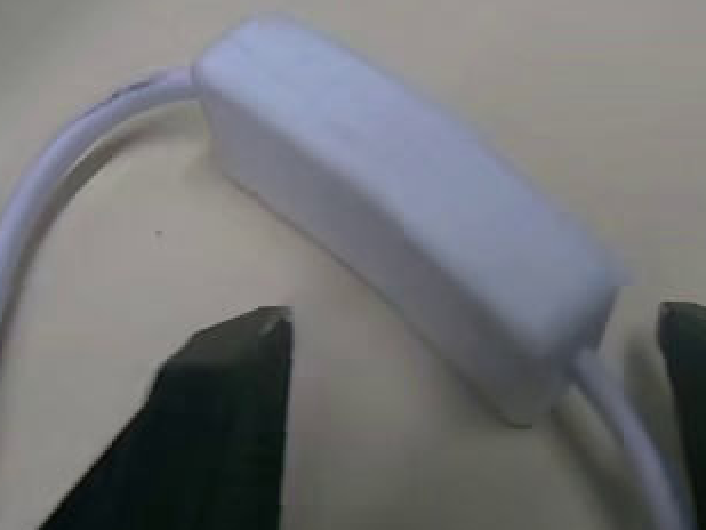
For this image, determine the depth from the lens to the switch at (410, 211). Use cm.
10.0 cm.

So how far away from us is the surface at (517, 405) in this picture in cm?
10.4 cm.

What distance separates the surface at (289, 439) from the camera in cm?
11.0 cm.

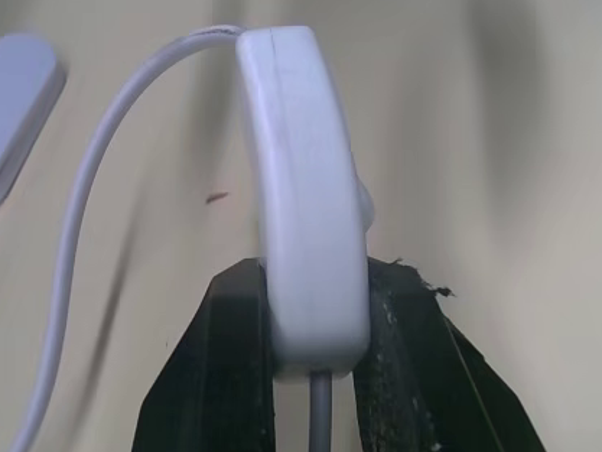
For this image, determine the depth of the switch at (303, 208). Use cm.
7.9 cm.

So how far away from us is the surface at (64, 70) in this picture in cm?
21.5 cm.

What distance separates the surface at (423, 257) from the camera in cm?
15.1 cm.

